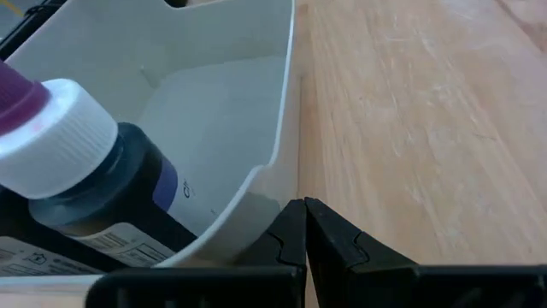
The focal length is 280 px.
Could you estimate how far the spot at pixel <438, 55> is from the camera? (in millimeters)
190 mm
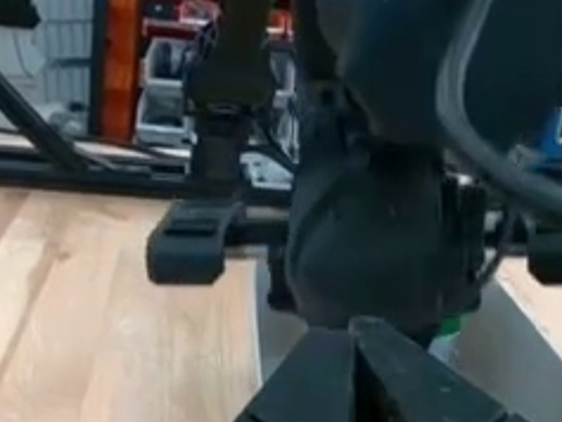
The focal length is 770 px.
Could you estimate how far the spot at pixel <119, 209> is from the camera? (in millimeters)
699 mm
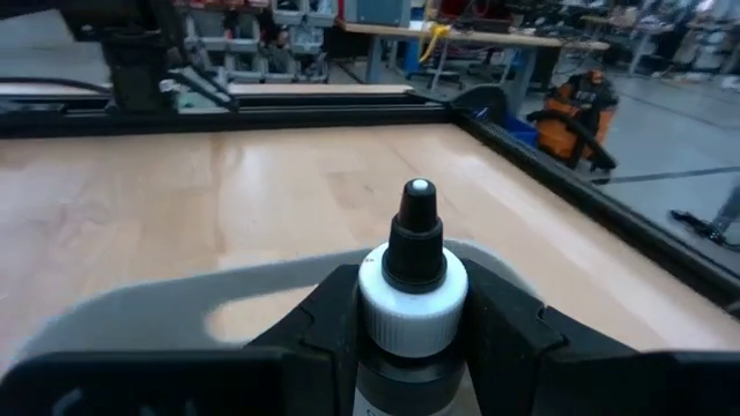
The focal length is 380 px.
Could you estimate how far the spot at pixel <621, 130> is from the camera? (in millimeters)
3345 mm
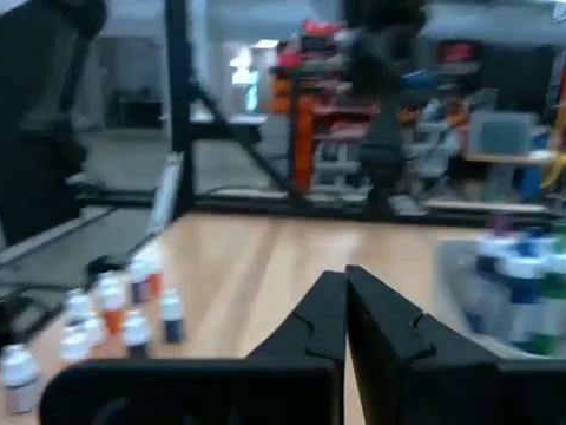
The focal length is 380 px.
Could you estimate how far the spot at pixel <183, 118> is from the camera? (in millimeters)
657 mm
